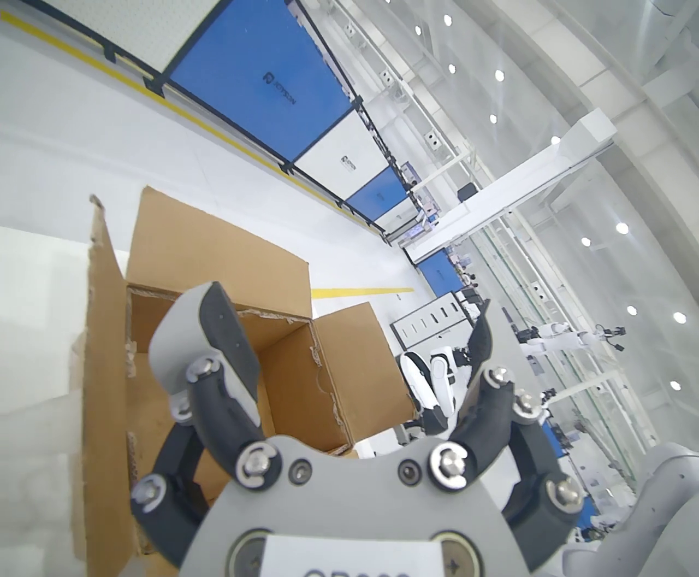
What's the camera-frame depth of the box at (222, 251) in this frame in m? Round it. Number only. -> 0.4
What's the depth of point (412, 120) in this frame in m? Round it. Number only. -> 7.1
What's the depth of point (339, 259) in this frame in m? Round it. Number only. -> 3.1
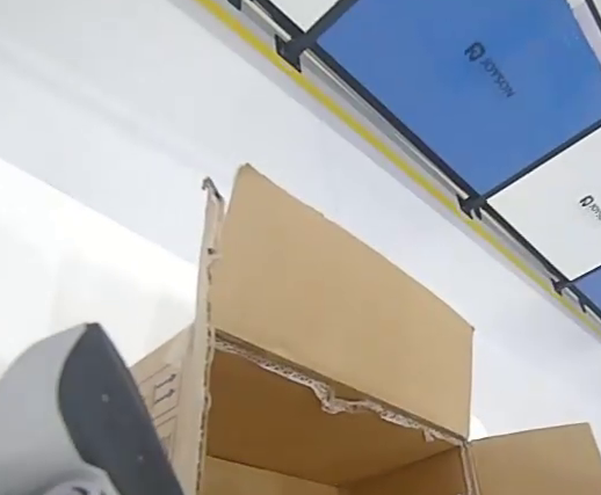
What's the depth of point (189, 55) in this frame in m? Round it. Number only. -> 2.0
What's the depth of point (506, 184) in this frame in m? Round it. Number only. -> 3.2
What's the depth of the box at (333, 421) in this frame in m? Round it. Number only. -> 0.4
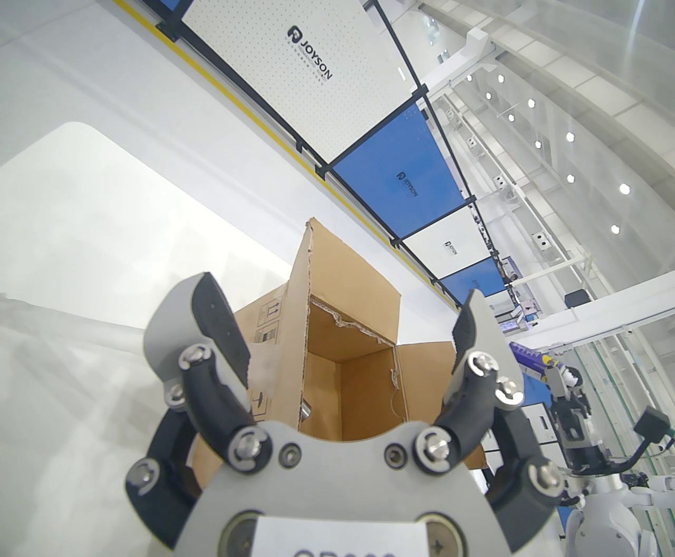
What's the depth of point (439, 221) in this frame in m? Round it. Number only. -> 3.1
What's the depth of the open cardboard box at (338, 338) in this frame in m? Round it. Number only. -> 0.5
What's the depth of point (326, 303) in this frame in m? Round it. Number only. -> 0.4
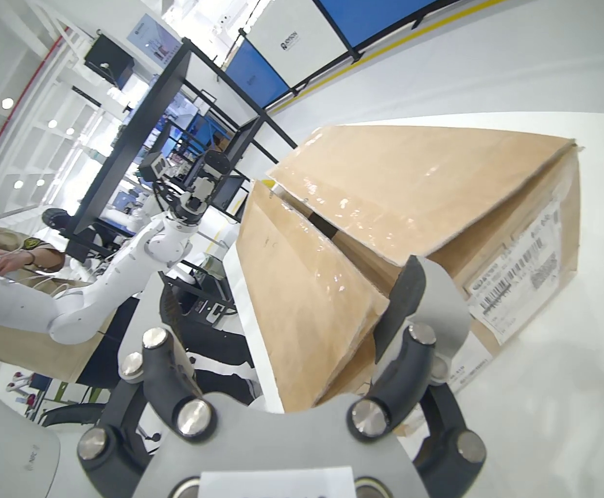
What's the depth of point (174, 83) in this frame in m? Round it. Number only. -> 0.9
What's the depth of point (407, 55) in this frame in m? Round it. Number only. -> 1.8
